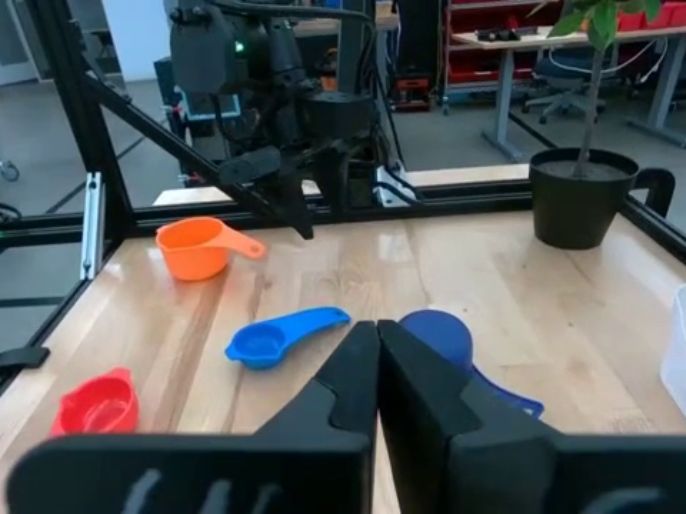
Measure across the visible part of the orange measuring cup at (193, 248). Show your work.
True size ~ 9.2 cm
Endpoints: (164, 260), (237, 231)
Size in the image = sqrt((237 - 164)**2 + (260 - 231)**2) = 79 px
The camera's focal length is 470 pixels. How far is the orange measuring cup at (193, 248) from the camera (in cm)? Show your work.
Depth = focal length * true size / size in the image = 470 * 9.2 / 79 = 54.7 cm
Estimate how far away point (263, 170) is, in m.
0.40
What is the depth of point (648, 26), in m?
2.59
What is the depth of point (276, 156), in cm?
40.0
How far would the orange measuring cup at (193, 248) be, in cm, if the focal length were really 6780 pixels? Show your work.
Depth = focal length * true size / size in the image = 6780 * 9.2 / 79 = 789.6 cm
